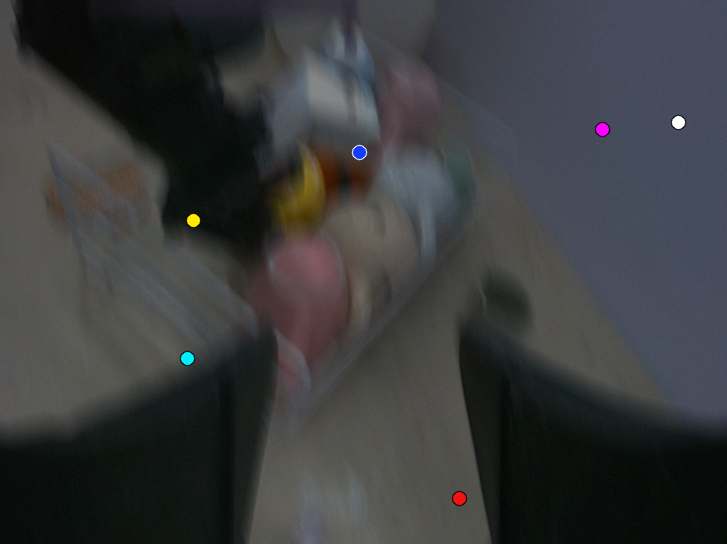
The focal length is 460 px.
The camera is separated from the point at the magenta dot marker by 60.0 cm.
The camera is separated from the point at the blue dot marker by 27.9 cm.
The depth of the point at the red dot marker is 41.1 cm.
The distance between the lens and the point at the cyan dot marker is 41.8 cm.
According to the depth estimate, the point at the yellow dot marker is 30.7 cm from the camera.
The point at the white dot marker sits 51.8 cm from the camera.
